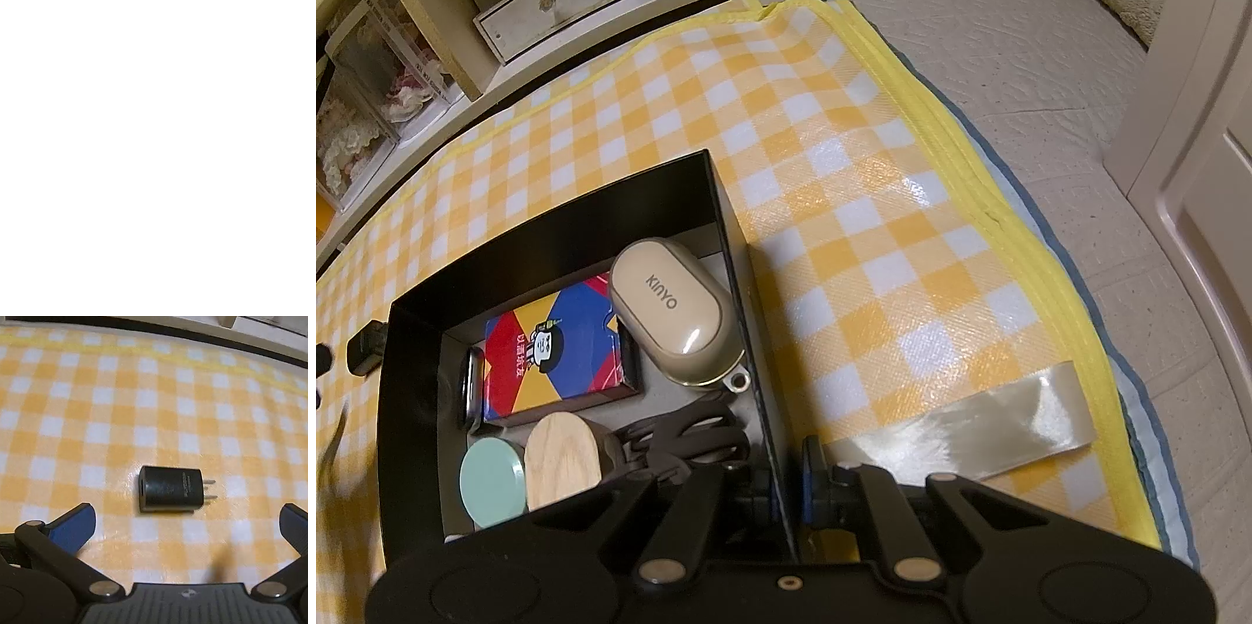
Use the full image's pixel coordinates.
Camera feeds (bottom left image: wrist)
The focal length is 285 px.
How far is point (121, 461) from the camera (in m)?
0.215
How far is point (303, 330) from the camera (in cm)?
46.6
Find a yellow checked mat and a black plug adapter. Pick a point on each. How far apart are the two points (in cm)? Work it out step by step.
Yellow checked mat: pixel (75, 410), depth ≈ 22.5 cm
Black plug adapter: pixel (171, 488), depth ≈ 19.6 cm
Offset in the image plane ≈ 10.1 cm
Depth offset = 22.5 − 19.6 = 2.9 cm
Total distance = √(offset in the image plane² + depth offset²) = √(10.1² + 2.9²) = 10.5 cm
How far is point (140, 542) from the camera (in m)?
0.186
